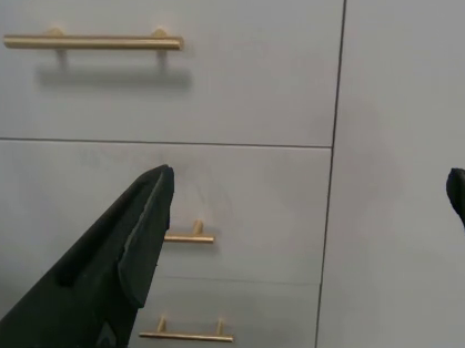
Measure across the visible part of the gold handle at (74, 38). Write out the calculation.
Physical span ≈ 14.1 cm
Endpoints: (3, 38), (182, 40)
Span in pixels = √((182 - 3)² + (40 - 38)²) = 179 px
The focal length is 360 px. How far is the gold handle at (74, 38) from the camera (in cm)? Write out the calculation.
Depth = focal length × physical span / span in pixels = 360 × 14.1 / 179 = 28.4 cm
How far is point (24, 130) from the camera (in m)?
0.365
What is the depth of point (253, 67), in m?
0.319
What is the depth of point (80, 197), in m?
0.424
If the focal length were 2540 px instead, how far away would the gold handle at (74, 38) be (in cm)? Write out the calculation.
Depth = focal length × physical span / span in pixels = 2540 × 14.1 / 179 = 200.1 cm
